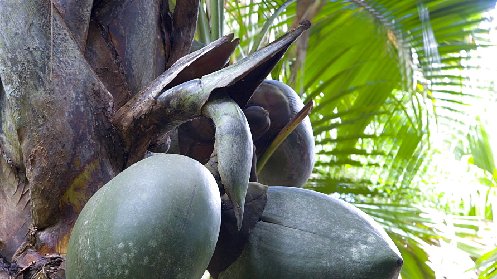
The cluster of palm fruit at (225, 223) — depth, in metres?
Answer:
1.98 meters
